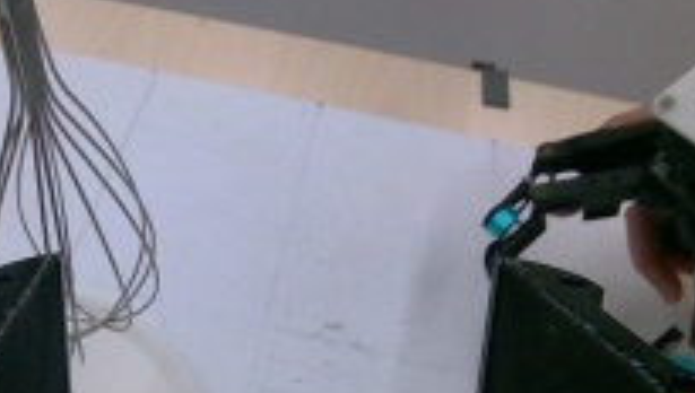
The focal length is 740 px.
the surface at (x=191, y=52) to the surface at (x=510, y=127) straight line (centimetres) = 25.0
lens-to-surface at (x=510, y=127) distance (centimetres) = 58.9
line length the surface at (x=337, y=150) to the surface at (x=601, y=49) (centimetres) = 133.7
